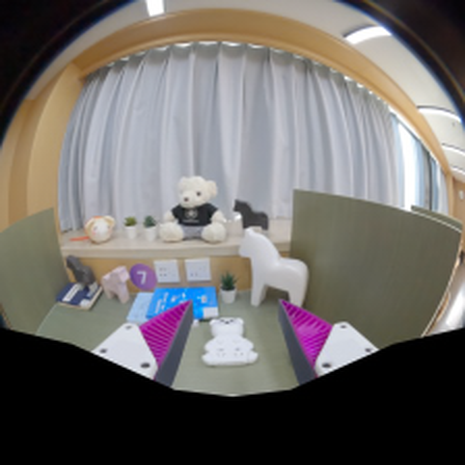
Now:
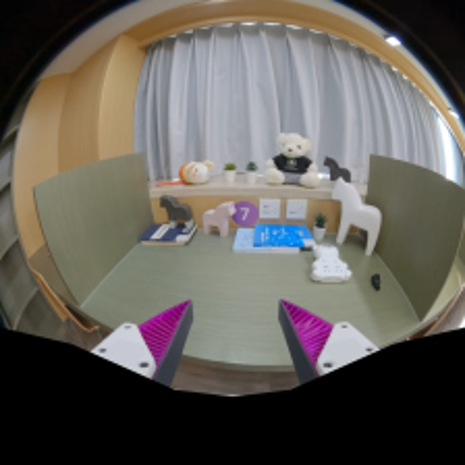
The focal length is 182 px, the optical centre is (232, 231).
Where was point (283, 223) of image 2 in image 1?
[186, 285]
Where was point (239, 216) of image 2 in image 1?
[138, 280]
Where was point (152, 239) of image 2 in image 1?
[64, 301]
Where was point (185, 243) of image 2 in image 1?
[89, 309]
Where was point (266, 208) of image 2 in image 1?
[163, 271]
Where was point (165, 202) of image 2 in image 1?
[69, 263]
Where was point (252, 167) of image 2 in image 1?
[150, 221]
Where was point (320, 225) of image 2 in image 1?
[228, 287]
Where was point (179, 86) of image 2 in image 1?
[98, 125]
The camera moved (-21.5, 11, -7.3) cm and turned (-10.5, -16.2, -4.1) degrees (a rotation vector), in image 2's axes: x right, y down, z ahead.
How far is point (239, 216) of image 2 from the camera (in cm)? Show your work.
Match in image 1: (138, 280)
Lens distortion: too large to triangulate
Estimated depth ~ 79.6 cm
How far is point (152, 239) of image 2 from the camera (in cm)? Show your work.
Match in image 1: (64, 301)
Lens distortion: too large to triangulate
Estimated depth ~ 72.7 cm
